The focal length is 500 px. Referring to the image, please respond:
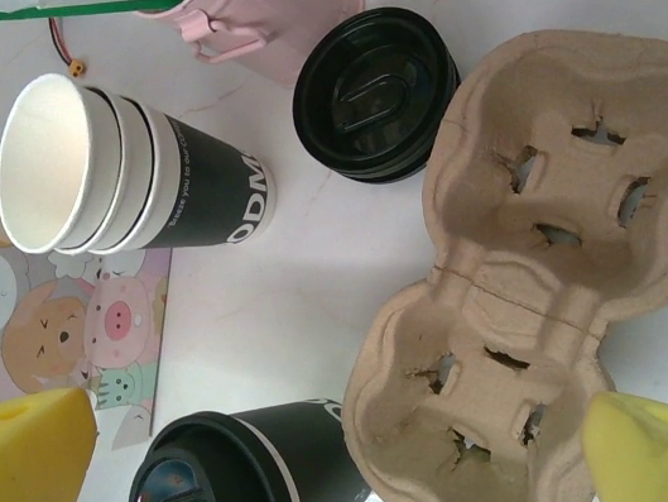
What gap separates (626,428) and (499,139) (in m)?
0.159

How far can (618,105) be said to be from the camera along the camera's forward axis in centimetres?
19.2

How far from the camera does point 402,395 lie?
24.2cm

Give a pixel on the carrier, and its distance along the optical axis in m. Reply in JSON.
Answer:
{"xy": [537, 277], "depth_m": 0.191}

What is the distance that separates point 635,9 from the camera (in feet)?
0.748

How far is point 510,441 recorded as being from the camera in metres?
0.231

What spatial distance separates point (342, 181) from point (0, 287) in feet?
0.682

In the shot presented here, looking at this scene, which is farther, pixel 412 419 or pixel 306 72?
pixel 306 72

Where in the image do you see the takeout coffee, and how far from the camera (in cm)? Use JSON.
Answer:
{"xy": [248, 484], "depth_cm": 19.7}

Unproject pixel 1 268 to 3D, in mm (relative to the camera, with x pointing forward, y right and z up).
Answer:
(280, -189, -10)

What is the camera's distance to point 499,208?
0.238m

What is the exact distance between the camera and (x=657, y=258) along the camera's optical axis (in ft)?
0.559

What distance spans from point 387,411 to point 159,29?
0.366 meters

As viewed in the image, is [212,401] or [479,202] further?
[212,401]

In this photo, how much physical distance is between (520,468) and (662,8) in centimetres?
22.0

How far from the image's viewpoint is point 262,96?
352mm

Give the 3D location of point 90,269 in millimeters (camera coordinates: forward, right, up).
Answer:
(331, -163, -13)

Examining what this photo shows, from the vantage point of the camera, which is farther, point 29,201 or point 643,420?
point 29,201

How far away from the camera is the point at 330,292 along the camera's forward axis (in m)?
0.314
